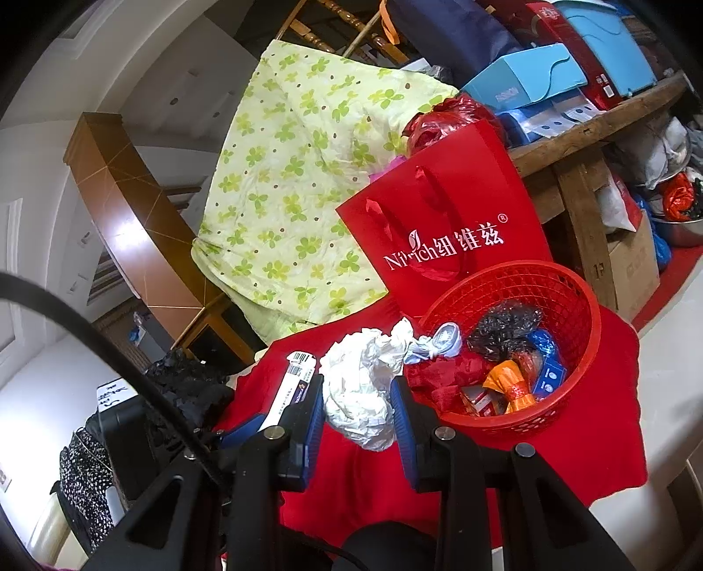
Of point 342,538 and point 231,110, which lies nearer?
point 342,538

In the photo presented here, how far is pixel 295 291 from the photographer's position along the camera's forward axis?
1231 millimetres

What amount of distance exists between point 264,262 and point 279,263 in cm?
8.0

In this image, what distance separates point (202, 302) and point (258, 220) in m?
0.511

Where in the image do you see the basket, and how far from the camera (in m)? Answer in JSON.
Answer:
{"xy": [579, 325], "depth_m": 0.237}

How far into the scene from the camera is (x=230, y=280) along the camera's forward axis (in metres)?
1.273

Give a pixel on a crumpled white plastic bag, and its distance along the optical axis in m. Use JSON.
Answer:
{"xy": [364, 386], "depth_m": 0.118}

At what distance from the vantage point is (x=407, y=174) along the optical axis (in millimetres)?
360

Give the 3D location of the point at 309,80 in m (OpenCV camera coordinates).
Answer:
(-0.192, -0.957, 0.812)

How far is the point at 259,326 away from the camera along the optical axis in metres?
1.426

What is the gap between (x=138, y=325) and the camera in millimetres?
3403

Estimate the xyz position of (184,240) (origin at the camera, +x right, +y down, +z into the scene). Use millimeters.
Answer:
(-1013, -406, 1325)

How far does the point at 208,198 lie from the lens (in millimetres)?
1233

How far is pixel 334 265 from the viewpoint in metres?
1.211

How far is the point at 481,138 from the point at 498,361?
0.878 feet

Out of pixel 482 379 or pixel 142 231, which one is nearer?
pixel 482 379

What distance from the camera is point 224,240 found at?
4.202ft

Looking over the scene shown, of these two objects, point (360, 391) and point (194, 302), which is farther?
point (194, 302)

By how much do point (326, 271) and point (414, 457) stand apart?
3.883 ft
